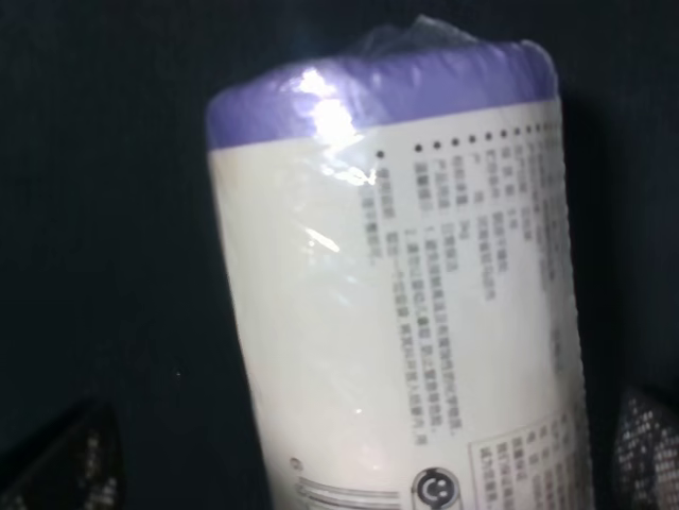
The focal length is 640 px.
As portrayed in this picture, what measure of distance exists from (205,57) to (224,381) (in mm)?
92

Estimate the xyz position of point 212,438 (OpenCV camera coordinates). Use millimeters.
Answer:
(-37, 53, 192)

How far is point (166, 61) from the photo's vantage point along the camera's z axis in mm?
178

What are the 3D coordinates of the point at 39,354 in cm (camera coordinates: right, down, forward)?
(-8.8, 2.8, 19.1)

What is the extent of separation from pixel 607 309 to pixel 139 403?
13.8 centimetres

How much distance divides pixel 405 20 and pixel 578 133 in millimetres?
55

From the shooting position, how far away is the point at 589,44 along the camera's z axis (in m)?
0.171

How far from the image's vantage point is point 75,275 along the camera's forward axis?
18.8cm

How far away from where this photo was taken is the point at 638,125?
0.173 meters

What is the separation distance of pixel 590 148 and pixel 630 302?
44mm

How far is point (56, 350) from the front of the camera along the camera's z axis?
191 millimetres

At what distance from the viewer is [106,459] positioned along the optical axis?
107 millimetres

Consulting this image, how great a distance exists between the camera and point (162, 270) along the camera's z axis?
0.609 ft

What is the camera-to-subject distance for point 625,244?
0.580ft

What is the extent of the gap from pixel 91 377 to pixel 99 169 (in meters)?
0.062

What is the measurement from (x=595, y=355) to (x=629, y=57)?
81 mm

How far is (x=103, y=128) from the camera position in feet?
0.594

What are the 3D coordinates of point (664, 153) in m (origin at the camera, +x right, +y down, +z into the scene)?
(0.088, -0.028, 0.174)
